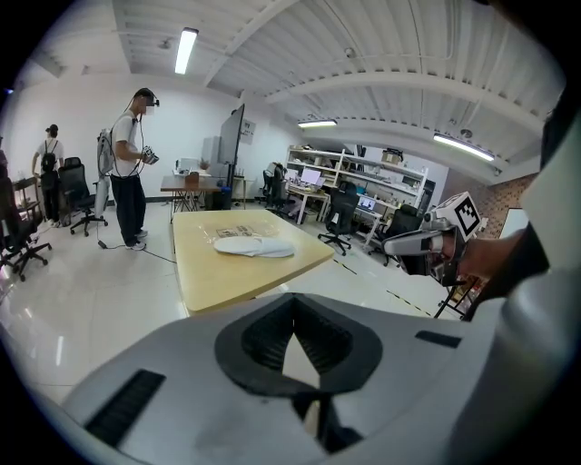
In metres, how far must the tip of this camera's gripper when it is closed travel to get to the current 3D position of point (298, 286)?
1.387

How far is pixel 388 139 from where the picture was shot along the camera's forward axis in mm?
2545

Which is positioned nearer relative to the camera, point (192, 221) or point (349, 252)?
point (192, 221)

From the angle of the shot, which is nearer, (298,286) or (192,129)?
(298,286)

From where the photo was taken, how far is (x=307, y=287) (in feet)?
4.572

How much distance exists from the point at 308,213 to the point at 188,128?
3379 millimetres

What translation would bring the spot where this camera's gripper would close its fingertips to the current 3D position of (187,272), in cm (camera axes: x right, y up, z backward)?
(-28.4, -6.5, -19.4)

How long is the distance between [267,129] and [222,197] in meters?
2.355

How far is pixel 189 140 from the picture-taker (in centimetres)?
226.5

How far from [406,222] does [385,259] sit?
0.855 meters

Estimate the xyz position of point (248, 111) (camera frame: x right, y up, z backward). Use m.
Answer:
(-1.070, 2.876, -2.697)

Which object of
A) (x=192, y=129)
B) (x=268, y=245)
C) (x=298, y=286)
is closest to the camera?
(x=268, y=245)

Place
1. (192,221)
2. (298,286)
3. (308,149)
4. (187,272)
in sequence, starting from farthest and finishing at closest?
(308,149) → (298,286) → (192,221) → (187,272)

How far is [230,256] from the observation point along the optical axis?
0.415 m

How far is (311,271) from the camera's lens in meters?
1.671

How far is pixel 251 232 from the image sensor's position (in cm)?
62.0

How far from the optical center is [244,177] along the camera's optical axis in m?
3.467

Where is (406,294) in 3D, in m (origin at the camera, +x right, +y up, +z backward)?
(1.671, -0.981, -1.538)

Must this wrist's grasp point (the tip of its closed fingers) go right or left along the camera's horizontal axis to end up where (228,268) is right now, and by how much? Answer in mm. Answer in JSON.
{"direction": "left", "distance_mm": 190}

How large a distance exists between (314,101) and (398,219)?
10.635 feet

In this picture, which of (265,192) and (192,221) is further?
(265,192)

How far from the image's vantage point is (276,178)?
8.978 ft

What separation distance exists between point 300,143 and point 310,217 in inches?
113.21

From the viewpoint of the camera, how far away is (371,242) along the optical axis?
122.64 inches

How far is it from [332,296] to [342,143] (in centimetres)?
441.5

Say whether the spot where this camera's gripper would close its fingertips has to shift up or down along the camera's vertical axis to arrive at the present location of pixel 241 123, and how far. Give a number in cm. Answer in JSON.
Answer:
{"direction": "up", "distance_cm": 121.0}

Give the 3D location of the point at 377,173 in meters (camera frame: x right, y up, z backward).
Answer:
(2.107, 1.351, -2.935)
